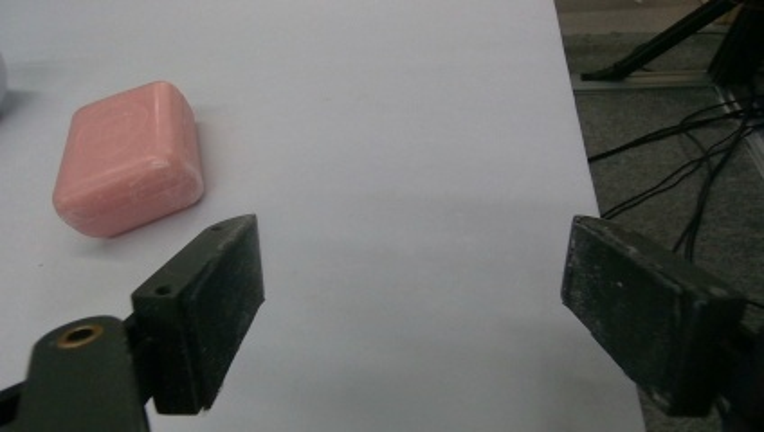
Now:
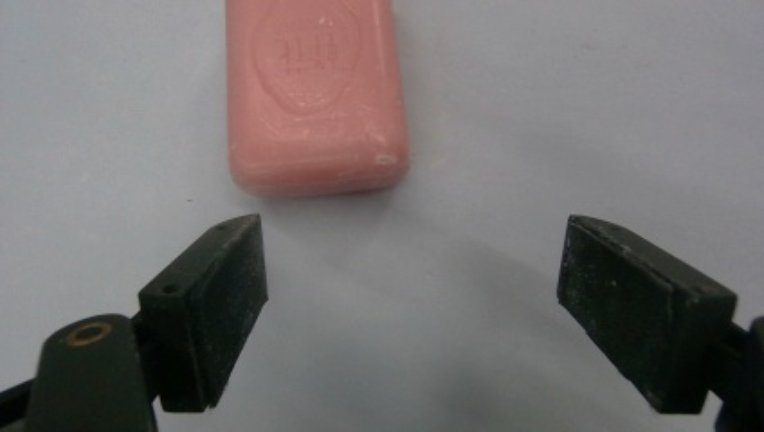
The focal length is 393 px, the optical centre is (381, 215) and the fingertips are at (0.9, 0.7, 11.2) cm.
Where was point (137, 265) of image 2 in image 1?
out of view
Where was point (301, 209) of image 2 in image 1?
[130, 242]
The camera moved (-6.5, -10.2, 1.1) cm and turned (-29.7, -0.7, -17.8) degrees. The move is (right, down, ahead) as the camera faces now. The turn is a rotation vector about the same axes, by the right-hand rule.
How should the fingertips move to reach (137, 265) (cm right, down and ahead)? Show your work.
Match in image 1: out of view, so can't triangulate
Depth ≈ 13.4 cm
Right of the camera = (x − centre x) × depth / focal length = (137 − 381) × 13.4 / 393 = -8.3 cm
Down from the camera = (y − centre y) × depth / focal length = (265 − 215) × 13.4 / 393 = 1.7 cm
Offset = (right, down, depth) − fingertips = (-8.3, 1.7, 13.4) − (0.9, 0.7, 11.2) = (-9.2, 1.0, 2.2) cm
Is that point where the fingertips would close? no
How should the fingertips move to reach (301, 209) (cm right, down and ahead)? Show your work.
Match in image 1: (130, 242)
Lens distortion: small
With the camera's turn undone = (130, 242) rotated by (29.7, 0.7, 17.8) degrees = (135, -67)
Parallax in y = -67 − 209 = -276 px
Pixels from centre = -67 − 215 = -282 px
Depth = (focal length × move down − pixels from centre × move ahead) / parallax = (393 × (-10.2) − (-282) × 1.1) / (-276) = (-4008.6 − (-310.2)) / (-276) = -3698.4 / (-276) = 13.4 cm
Right of the camera = (x − centre x) × depth / focal length = (301 − 381) × 13.4 / 393 = -2.7 cm
Down from the camera = (y − centre y) × depth / focal length = (209 − 215) × 13.4 / 393 = -0.2 cm
Offset = (right, down, depth) − fingertips = (-2.7, -0.2, 13.4) − (0.9, 0.7, 11.2) = (-3.6, -0.9, 2.2) cm
Is that point where the fingertips would close? no
